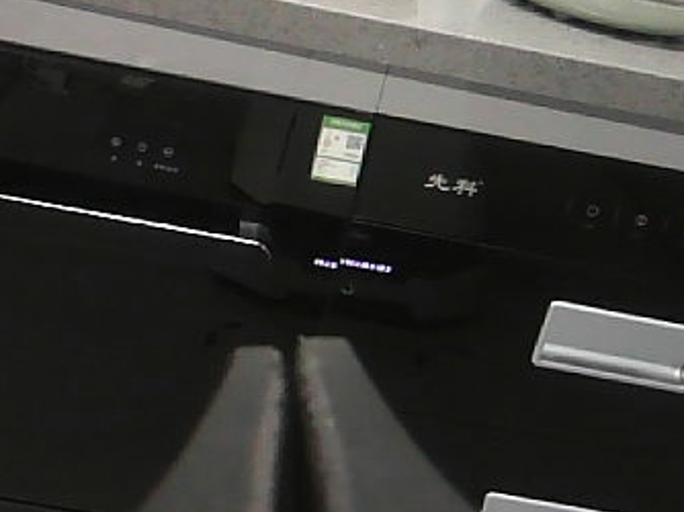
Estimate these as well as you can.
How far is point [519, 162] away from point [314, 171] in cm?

19.1

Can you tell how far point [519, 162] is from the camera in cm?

95.0

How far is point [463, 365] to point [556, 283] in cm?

12.7

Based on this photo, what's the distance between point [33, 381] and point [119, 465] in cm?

13.4

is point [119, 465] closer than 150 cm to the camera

yes

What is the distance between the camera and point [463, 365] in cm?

105.3

